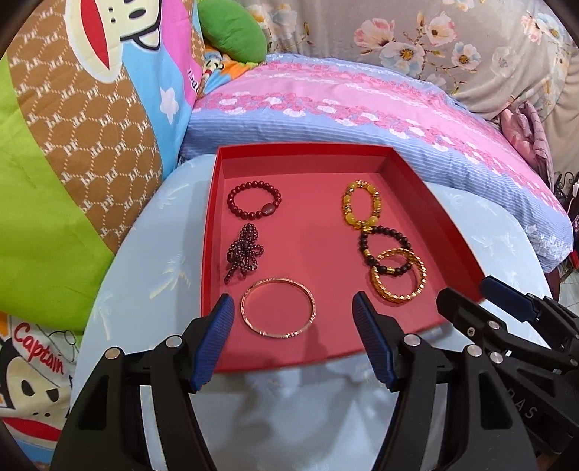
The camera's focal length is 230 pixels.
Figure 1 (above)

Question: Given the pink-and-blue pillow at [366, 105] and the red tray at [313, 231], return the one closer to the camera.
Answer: the red tray

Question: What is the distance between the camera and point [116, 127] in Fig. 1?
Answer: approximately 18.0 cm

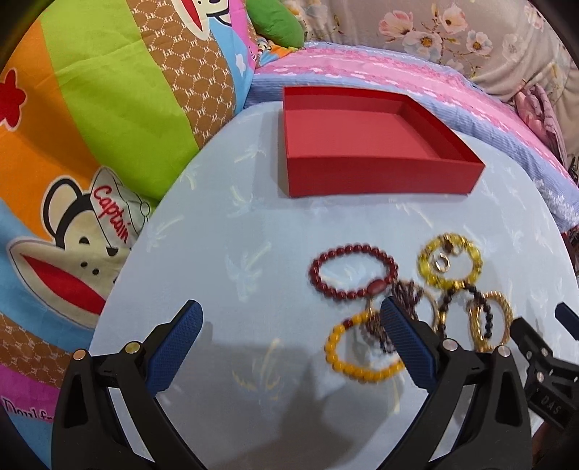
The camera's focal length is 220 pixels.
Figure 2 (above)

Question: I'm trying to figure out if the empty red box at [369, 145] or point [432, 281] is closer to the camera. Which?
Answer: point [432, 281]

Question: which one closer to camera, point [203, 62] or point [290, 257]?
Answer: point [290, 257]

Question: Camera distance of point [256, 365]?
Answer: approximately 13.3 cm

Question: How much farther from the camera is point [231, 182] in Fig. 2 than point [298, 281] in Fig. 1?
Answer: 4.1 cm

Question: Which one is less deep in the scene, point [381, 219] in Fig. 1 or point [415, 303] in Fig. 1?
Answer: point [415, 303] in Fig. 1

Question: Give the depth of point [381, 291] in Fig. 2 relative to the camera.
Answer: approximately 15.6 cm

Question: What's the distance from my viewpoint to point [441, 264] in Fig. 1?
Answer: approximately 21.3 cm

